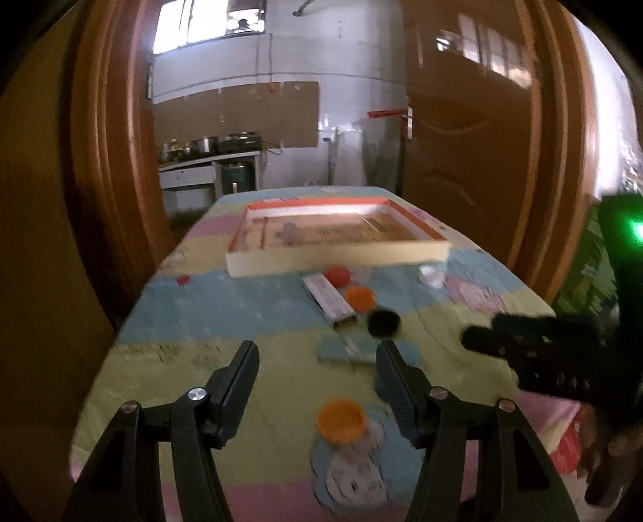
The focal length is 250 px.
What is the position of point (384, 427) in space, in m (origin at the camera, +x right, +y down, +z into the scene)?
(0.043, 0.097, 0.137)

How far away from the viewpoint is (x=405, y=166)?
1.180 meters

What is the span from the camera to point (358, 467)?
4.55 inches

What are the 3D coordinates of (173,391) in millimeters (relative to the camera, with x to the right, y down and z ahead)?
(-111, 85, 151)

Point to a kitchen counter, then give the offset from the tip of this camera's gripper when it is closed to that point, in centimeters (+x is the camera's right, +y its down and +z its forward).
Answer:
[209, 161], offset (-78.8, -90.0, 137.8)

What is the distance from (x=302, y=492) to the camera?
10.1 centimetres

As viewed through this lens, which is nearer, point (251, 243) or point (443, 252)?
point (443, 252)

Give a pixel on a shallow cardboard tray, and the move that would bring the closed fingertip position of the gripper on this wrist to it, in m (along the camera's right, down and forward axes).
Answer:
[338,257], offset (0.024, -0.063, 0.165)

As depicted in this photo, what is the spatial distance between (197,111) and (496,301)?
2.484 meters

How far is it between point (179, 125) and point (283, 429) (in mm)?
2515

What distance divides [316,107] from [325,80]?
0.295 m

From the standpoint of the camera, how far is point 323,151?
2055 mm

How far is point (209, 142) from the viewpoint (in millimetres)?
1528

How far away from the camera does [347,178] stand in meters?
1.542

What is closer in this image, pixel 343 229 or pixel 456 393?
pixel 456 393

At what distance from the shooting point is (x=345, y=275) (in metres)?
0.276

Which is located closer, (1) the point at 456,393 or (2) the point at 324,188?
(1) the point at 456,393

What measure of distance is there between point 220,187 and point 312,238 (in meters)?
1.645

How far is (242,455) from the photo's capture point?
0.119 metres
